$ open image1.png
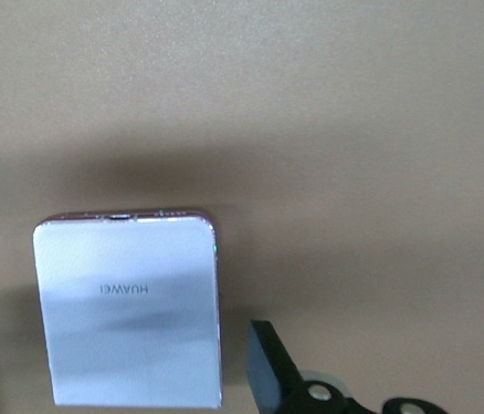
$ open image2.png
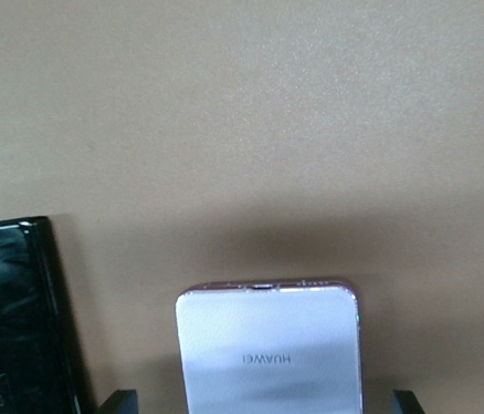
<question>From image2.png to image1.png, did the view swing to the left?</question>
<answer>No</answer>
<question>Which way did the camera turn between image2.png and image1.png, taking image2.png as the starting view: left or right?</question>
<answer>Right</answer>
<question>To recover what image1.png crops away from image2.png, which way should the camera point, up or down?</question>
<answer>Up</answer>
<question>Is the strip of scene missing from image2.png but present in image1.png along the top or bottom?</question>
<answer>Bottom</answer>
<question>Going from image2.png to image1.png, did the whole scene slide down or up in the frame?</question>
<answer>Up</answer>
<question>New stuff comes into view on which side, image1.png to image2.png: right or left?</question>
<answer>Left</answer>
